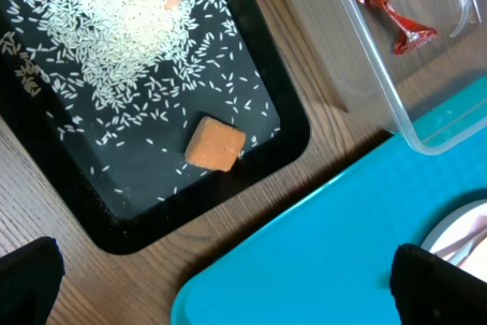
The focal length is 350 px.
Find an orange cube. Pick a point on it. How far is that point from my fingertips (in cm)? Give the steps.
Where the fingertips would meet: pixel (224, 256), depth ≈ 9.5 cm
Orange cube: pixel (212, 143), depth ≈ 27.3 cm
Ahead = object depth - fingertip depth = 27.3 - 9.5 = 17.8 cm
Right of the fingertips ≈ -1.1 cm
Down from the fingertips ≈ -2.6 cm
Distance = √(ahead² + right² + down²) = √(17.8² + (-1.1)² + (-2.6)²) = 18.0 cm
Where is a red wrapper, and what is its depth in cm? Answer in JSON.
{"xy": [396, 17], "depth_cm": 29.2}
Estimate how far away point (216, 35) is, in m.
0.279
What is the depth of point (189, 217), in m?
0.270
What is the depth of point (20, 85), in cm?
25.6
